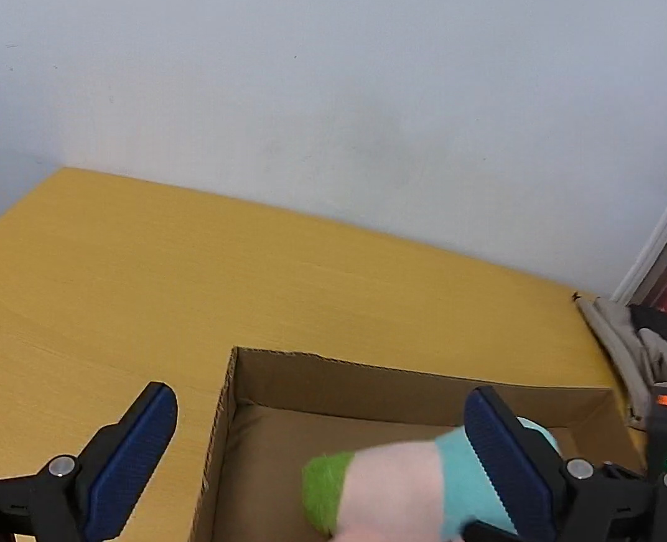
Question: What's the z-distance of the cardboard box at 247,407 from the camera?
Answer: ~334 millimeters.

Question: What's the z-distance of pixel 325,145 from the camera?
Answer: ~607 millimeters.

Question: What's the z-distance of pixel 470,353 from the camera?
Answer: ~501 millimeters.

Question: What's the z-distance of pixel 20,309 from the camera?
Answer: ~329 millimeters.

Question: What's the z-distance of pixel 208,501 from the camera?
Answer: ~217 millimeters.

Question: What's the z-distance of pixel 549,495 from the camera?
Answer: ~61 millimeters.

